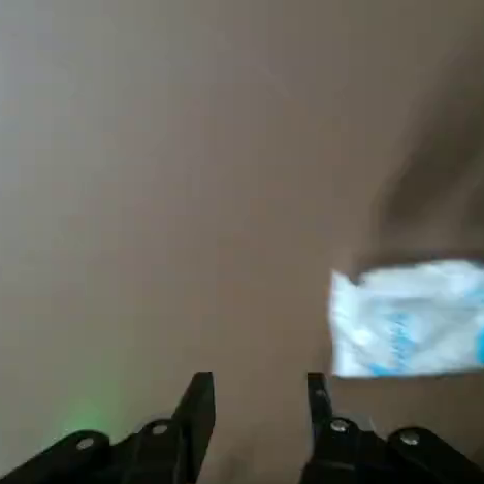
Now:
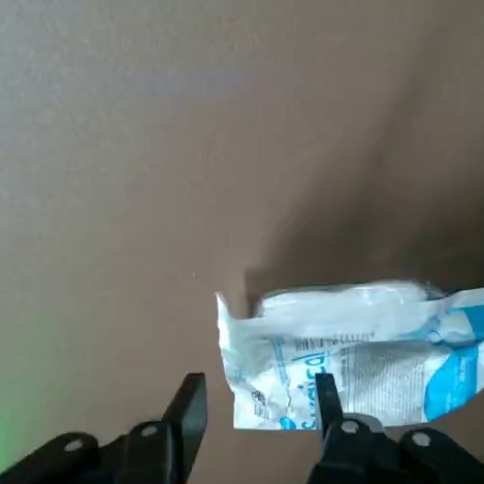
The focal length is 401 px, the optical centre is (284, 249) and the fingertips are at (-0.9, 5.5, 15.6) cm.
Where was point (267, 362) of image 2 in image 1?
[364, 318]
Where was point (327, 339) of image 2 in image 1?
[409, 302]
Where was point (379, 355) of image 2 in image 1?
[444, 312]
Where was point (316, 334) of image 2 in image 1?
[401, 299]
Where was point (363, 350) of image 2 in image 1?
[434, 309]
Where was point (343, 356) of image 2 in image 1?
[419, 311]
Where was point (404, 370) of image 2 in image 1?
[462, 324]
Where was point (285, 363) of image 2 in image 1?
[378, 322]
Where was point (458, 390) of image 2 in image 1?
out of view
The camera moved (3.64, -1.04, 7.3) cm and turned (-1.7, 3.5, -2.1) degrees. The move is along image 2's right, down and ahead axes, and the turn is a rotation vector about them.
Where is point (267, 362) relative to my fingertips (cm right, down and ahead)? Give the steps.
Match in image 1: (364, 318)
Lens distortion: small
Without the rotation = (364, 318) rotated by (1.7, -3.5, 2.1) degrees = (336, 308)
Shift in x = 336 - 267 = 69 px
Pixels from centre = 336 - 284 = 52 px
Depth = (focal length · move right - pixels from centre · move ahead) / shift = (401 · 3.64 - 52 · 7.3) / 69 = (1459.64 - 379.6) / 69 = 1080.04 / 69 = 15.7 cm
Right of the camera = (x - centre x) · depth / focal length = (267 - 284) · 15.7 / 401 = -0.7 cm
Down from the camera = (y - centre y) · depth / focal length = (362 - 249) · 15.7 / 401 = 4.4 cm
From the fingertips = (right, down, depth) - fingertips = (-0.7, 4.4, 15.7) - (-0.9, 5.5, 15.6) = (0.2, -1.1, 0.1) cm
Between the fingers? yes
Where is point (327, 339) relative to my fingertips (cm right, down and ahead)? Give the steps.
Match in image 1: (409, 302)
Lens distortion: small
Without the rotation = (409, 302) rotated by (1.7, -3.5, 2.1) degrees = (380, 293)
Shift in x = 380 - 327 = 53 px
Pixels from centre = 380 - 284 = 96 px
Depth = (focal length · move right - pixels from centre · move ahead) / shift = (401 · 3.64 - 96 · 7.3) / 53 = (1459.64 - 700.8) / 53 = 758.84 / 53 = 14.3 cm
Right of the camera = (x - centre x) · depth / focal length = (327 - 284) · 14.3 / 401 = 1.5 cm
Down from the camera = (y - centre y) · depth / focal length = (339 - 249) · 14.3 / 401 = 3.2 cm
From the fingertips = (right, down, depth) - fingertips = (1.5, 3.2, 14.3) - (-0.9, 5.5, 15.6) = (2.4, -2.3, -1.3) cm
Between the fingers? no
